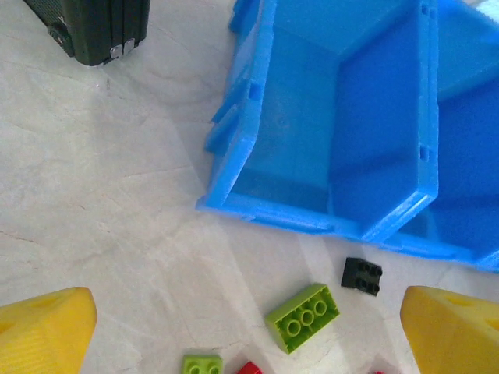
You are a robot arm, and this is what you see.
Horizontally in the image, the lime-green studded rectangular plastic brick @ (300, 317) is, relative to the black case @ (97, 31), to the right.
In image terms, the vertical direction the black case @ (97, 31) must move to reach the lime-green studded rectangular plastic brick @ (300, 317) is down.
